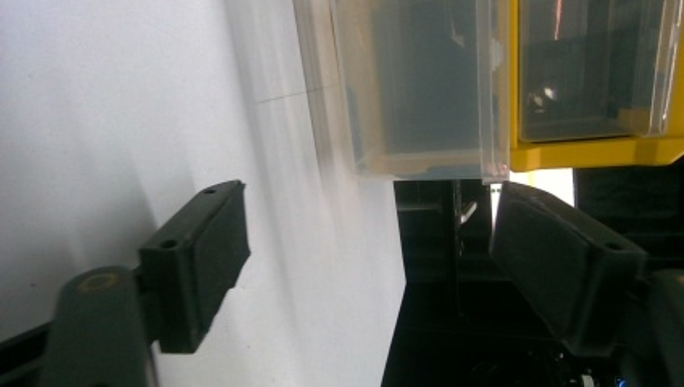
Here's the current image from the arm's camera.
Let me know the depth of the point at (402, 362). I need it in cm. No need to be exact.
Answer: 129 cm
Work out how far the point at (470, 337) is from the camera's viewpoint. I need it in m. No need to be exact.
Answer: 1.19 m
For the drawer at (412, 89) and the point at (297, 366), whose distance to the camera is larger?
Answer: the drawer at (412, 89)
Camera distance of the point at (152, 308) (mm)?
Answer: 62 mm
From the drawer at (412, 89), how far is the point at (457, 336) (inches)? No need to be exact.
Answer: 45 in
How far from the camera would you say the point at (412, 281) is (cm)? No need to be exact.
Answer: 131 cm
